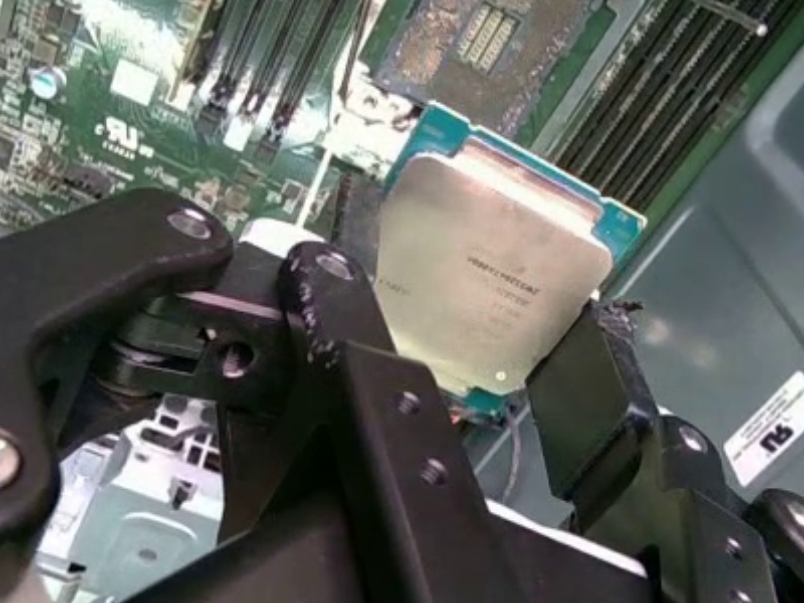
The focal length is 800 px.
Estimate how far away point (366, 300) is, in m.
0.11
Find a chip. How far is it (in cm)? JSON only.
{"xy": [491, 278], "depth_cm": 14.4}
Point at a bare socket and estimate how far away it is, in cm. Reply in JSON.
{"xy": [485, 25], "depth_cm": 25.0}
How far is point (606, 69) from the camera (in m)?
0.26
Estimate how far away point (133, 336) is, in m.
0.10
